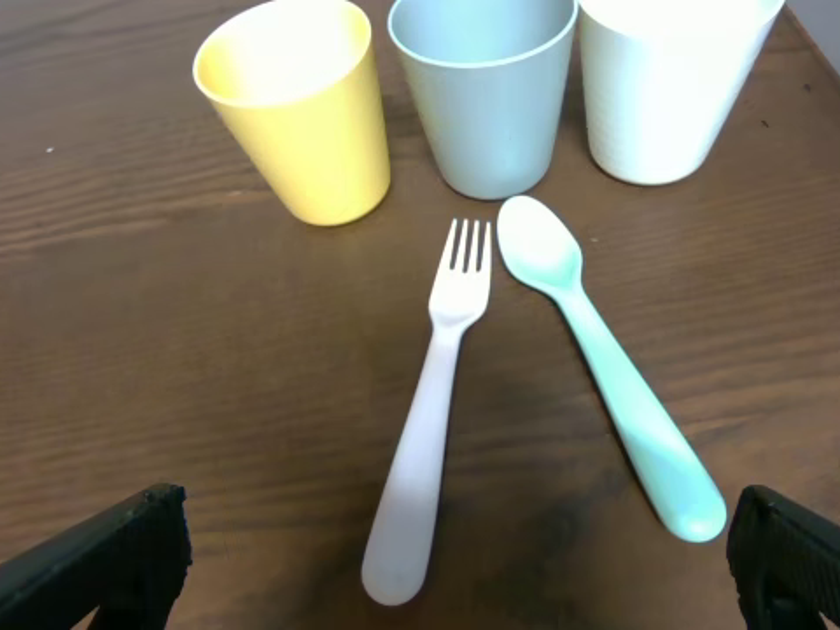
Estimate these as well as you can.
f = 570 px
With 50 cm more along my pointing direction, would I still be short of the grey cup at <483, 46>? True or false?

false

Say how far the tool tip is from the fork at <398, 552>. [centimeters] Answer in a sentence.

Distance from the claw tips to the fork at <398, 552> is estimated at 11.2 cm.

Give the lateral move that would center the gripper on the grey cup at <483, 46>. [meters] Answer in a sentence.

To line the gripper up with the grey cup at <483, 46>, it needs to move 0.016 m to the right.

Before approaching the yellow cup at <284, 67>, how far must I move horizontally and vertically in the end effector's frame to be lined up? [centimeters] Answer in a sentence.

To line the gripper up with the yellow cup at <284, 67> in its own frame, it should move 7.9 cm to the left and 6.0 cm up.

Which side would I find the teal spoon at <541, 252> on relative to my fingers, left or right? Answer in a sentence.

The side of the gripper that the teal spoon at <541, 252> is on is the right.

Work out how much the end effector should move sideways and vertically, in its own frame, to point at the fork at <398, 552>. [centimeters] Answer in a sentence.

To line the gripper up with the fork at <398, 552> in its own frame, it should move 1.8 cm to the left and 8.6 cm down.

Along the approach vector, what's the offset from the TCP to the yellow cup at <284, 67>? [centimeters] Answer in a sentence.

In the pointing direction, the distance still to close between the jaws and the yellow cup at <284, 67> is 22.1 cm.

